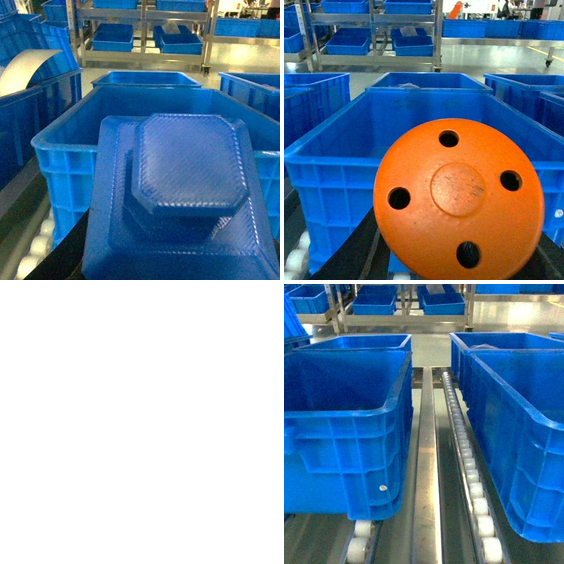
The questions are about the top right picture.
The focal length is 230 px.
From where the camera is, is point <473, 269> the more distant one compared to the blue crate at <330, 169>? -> no
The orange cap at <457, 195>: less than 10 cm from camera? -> yes
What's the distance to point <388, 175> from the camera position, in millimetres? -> Roughly 66 mm from the viewpoint.
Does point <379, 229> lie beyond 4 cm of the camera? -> yes
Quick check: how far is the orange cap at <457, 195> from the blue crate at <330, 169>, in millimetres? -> Around 189 mm.
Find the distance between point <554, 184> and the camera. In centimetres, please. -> Maybe 23.8 cm.
